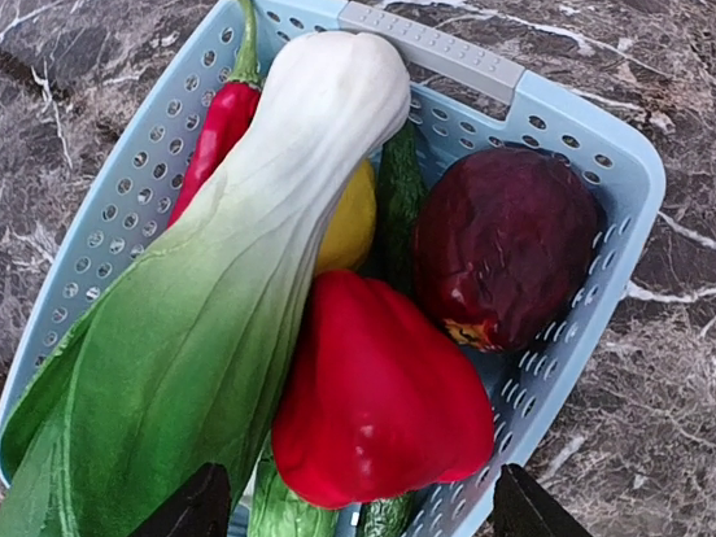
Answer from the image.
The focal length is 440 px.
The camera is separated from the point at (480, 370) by 8.2 inches.
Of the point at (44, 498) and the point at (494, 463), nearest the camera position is the point at (44, 498).
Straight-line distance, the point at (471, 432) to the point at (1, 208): 16.5 inches.
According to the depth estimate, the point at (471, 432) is 5.4 inches from the camera.
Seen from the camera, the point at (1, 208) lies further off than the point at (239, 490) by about 7.2 inches.
